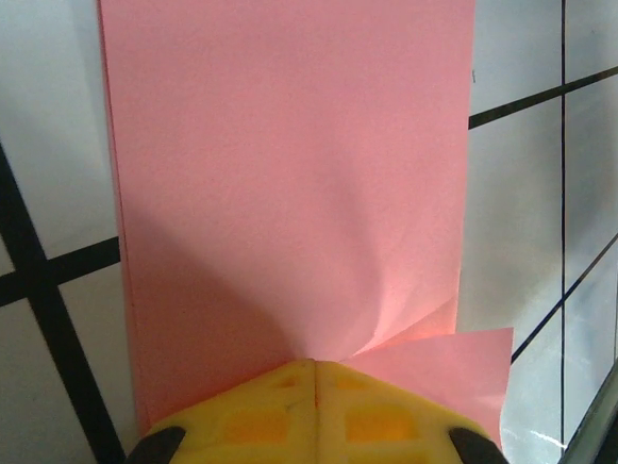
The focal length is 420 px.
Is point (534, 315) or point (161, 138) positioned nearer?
point (161, 138)

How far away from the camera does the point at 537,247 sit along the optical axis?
7.04 inches

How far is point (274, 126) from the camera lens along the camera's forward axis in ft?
0.263

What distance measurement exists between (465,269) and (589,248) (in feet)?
0.443

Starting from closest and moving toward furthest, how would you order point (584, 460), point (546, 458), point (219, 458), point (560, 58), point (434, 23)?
point (219, 458), point (434, 23), point (560, 58), point (546, 458), point (584, 460)

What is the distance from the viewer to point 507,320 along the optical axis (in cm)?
16.6

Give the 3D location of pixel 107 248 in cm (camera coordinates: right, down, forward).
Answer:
(-3.1, 0.3, 6.4)

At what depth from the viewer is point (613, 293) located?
273 mm

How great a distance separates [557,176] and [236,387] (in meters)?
0.172

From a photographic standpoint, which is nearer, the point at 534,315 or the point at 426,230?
the point at 426,230

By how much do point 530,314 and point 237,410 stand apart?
155 millimetres

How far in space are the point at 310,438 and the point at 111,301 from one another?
3.7 centimetres

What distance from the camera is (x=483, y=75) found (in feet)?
0.433

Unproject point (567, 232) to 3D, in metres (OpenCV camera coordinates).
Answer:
(0.123, 0.000, 0.201)

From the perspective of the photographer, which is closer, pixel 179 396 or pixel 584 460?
pixel 179 396

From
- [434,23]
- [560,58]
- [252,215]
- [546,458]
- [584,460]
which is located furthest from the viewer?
[584,460]

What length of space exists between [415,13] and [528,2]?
71 millimetres

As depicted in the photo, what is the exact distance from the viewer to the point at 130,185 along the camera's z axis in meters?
0.065

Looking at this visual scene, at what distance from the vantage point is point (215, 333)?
0.253ft

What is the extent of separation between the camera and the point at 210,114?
0.236ft

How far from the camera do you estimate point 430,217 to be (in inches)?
4.66

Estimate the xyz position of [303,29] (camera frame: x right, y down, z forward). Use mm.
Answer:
(-1, -40, 83)

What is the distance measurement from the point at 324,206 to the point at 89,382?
0.054 metres
